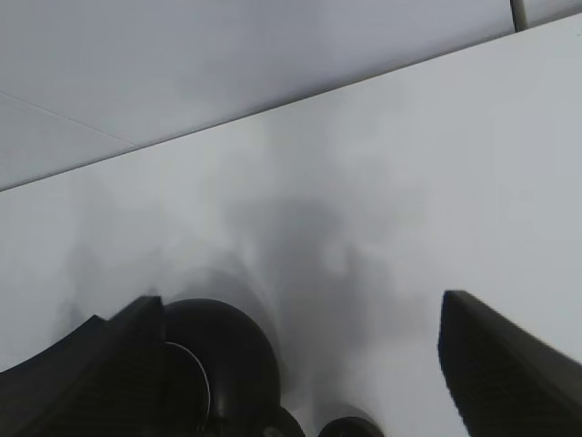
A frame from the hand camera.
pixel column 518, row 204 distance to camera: 33.9 cm
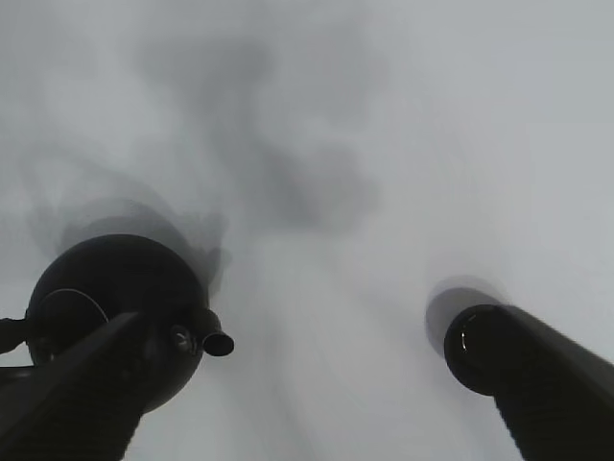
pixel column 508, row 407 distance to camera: 11.0 cm
